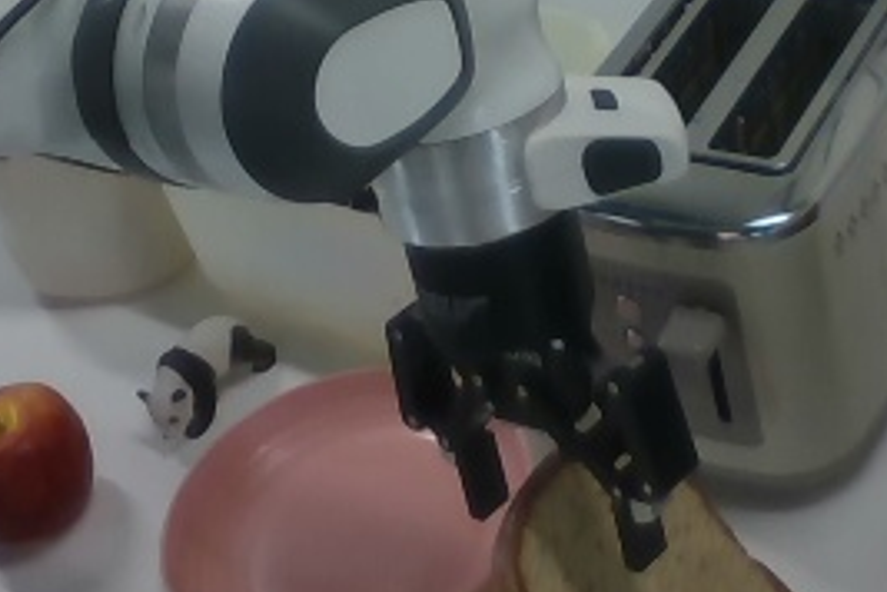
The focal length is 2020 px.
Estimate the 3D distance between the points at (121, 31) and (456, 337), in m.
0.199
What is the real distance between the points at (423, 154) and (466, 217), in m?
0.032
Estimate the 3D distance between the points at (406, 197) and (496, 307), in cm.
6.0
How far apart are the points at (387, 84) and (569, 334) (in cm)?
17.0
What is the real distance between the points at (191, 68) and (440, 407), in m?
0.281
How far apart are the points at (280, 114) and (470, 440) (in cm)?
27.5
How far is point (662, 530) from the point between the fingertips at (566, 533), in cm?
5.8
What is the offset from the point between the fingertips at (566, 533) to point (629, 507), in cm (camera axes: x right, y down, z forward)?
2.4, -2.4, -4.9
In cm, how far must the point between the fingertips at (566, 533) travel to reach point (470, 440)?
5.9
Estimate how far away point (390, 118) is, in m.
0.721
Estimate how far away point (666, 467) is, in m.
0.832
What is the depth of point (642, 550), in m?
0.856
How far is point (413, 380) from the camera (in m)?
0.906
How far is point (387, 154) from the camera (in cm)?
73.1
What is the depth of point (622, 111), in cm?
81.2
